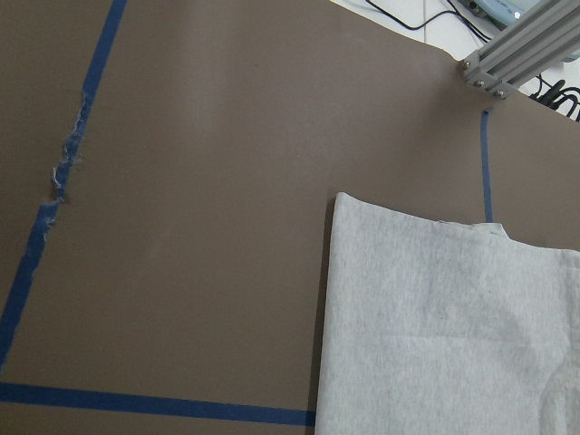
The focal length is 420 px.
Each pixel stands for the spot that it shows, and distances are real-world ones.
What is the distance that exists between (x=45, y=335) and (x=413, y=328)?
27.8 centimetres

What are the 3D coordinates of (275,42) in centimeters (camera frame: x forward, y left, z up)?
(40.0, 1.4, 16.9)

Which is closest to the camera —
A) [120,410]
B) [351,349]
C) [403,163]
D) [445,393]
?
[120,410]

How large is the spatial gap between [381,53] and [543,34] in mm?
161

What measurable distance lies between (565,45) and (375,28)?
0.647 feet

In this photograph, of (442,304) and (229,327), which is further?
(442,304)

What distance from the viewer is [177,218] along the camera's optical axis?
1.018 ft

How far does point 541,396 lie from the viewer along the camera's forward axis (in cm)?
40.3

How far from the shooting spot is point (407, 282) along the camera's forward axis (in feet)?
1.23

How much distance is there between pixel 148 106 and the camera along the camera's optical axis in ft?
1.07

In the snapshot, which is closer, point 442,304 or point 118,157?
point 118,157

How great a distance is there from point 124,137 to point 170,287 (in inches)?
4.59

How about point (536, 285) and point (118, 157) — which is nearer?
point (118, 157)

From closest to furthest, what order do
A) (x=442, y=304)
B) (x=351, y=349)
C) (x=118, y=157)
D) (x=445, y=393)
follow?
(x=118, y=157) < (x=351, y=349) < (x=445, y=393) < (x=442, y=304)

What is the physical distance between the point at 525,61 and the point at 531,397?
0.35 metres

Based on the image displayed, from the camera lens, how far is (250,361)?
30.2cm

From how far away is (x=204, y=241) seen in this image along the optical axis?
1.029ft

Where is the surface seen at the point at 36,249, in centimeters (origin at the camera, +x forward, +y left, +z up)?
(26.7, 16.1, -1.9)

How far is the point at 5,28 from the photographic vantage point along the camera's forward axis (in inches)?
11.81

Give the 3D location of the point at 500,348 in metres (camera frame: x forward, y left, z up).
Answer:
(0.398, -0.199, -0.121)

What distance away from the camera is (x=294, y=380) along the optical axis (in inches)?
12.26

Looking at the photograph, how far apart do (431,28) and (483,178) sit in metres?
0.35

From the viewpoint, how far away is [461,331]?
1.260 ft
